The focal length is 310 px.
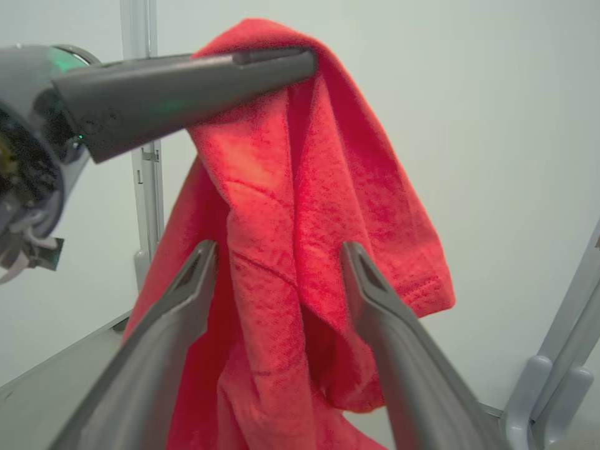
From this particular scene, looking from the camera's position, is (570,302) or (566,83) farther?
(570,302)

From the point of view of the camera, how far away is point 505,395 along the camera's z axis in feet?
2.086

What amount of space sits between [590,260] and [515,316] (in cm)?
15.1

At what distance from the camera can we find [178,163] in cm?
76.7

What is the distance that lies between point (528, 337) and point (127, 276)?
2.886ft

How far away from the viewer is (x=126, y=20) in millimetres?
590

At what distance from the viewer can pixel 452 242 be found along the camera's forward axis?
0.594m

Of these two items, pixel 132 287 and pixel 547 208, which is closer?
pixel 547 208

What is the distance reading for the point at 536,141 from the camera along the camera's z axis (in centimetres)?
51.0

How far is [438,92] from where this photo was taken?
1.760ft

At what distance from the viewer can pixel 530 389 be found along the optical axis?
0.601 meters

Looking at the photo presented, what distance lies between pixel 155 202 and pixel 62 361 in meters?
0.463

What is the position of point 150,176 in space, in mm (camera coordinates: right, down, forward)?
(-402, -131, 791)

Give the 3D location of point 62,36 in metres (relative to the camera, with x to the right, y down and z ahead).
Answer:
(-0.431, -0.345, 0.499)

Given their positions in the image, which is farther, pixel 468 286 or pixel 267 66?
pixel 468 286

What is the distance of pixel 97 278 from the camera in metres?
0.665

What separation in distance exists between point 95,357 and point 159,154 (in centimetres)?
54.8

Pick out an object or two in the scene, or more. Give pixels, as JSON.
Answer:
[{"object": "red garment", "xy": [301, 188]}]
